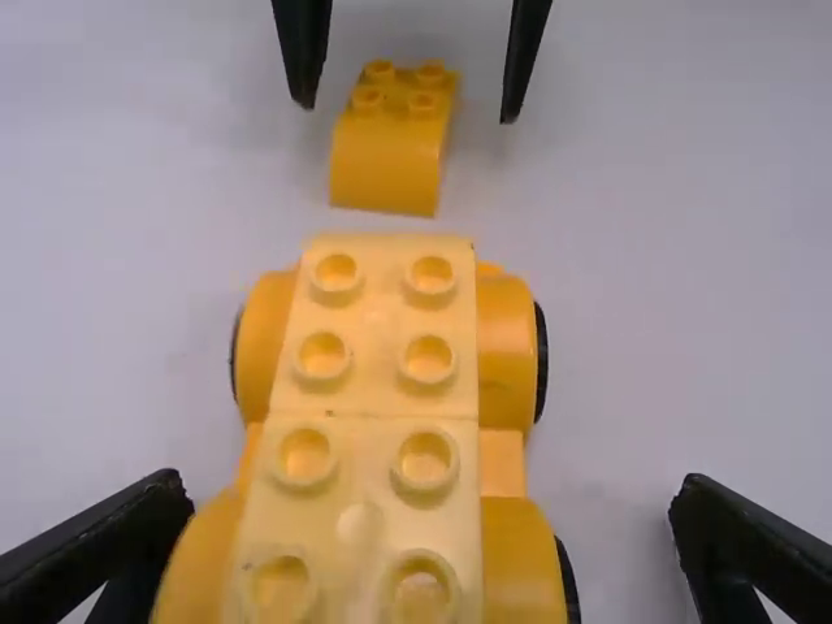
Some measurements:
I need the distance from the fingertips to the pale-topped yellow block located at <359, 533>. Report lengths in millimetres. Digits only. 33
